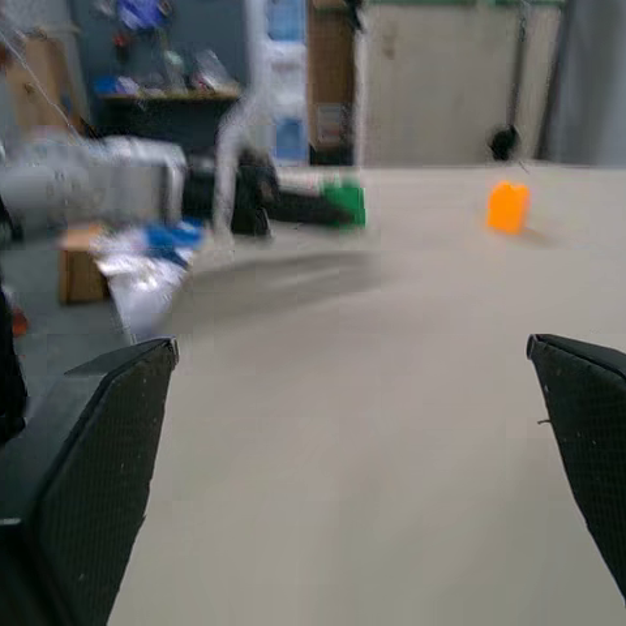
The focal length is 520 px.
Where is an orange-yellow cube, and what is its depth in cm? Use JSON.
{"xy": [506, 206], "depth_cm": 52.7}
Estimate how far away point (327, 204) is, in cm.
43.0
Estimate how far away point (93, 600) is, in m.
0.067
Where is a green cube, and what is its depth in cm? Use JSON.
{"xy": [344, 206], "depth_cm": 43.7}
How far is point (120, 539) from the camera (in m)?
0.076
